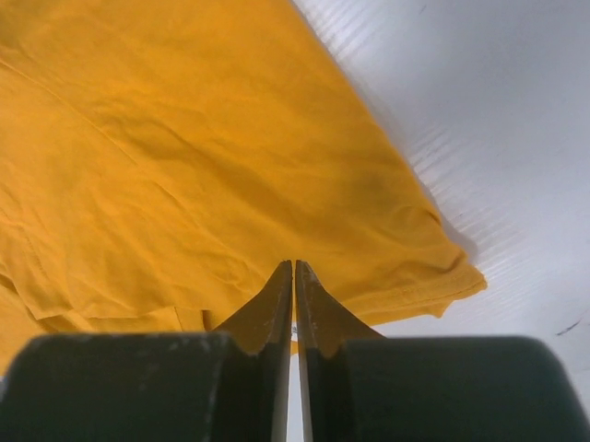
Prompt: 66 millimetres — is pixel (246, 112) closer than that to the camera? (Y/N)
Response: N

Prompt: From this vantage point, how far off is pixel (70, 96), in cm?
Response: 17.5 centimetres

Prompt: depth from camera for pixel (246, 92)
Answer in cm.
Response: 15.6 centimetres

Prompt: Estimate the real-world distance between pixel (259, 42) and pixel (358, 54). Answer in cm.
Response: 4.0 centimetres

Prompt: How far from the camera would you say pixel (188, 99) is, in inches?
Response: 6.4 inches

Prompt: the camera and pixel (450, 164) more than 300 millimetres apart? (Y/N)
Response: N

